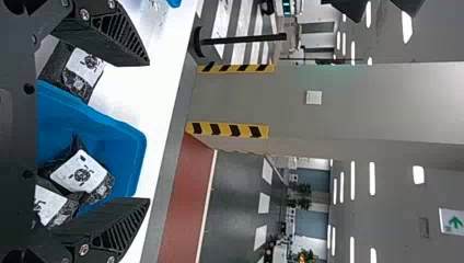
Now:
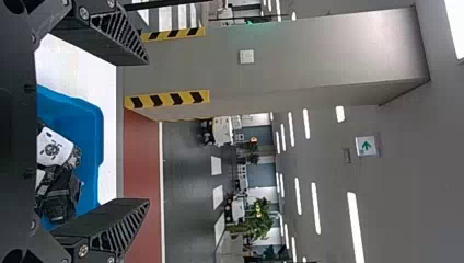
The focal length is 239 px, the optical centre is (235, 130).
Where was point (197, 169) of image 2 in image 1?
[244, 203]
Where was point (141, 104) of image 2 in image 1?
[201, 130]
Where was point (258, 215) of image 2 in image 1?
out of view
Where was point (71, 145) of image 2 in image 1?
[104, 172]
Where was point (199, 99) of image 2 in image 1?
[257, 134]
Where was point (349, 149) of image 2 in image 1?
[428, 220]
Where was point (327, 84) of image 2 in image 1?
[407, 139]
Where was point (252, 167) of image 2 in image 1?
[302, 212]
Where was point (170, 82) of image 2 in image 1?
[231, 112]
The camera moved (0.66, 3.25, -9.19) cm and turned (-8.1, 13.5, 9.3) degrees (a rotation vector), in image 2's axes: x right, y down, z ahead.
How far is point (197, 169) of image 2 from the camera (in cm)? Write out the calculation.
In image 1: (244, 203)
Lens distortion: small
With the camera's turn undone = (244, 203) rotated by (8.1, -13.5, -9.3) degrees = (197, 170)
Shift in y = 170 − 169 = 1 px, too small to triangulate
Depth by eye ≈ 496.1 cm
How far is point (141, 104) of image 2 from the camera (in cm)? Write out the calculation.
In image 1: (201, 130)
Lens distortion: small
With the camera's turn undone = (201, 130) rotated by (8.1, -13.5, -9.3) degrees = (138, 106)
Shift in x = 138 − 141 = -3 px, too small to triangulate
Depth by eye ≈ 220.1 cm
